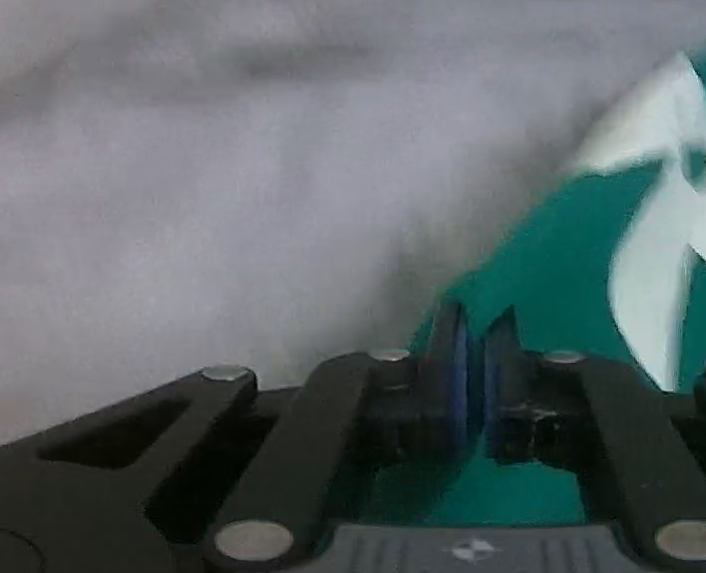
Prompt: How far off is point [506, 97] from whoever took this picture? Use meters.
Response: Roughly 0.397 meters.

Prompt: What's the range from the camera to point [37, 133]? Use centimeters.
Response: Roughly 29.7 centimeters.

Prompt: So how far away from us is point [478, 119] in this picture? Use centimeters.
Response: Roughly 38.1 centimeters.

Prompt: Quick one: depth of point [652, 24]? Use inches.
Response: Roughly 19.2 inches.

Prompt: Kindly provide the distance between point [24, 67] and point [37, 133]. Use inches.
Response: Roughly 1.1 inches.

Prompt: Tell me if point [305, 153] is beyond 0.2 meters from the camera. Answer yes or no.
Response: Yes.

